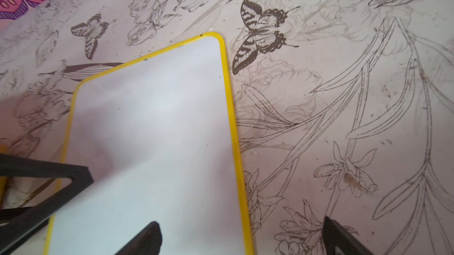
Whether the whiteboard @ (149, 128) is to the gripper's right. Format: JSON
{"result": false}

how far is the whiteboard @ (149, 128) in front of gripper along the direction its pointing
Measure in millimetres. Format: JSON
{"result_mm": 104}

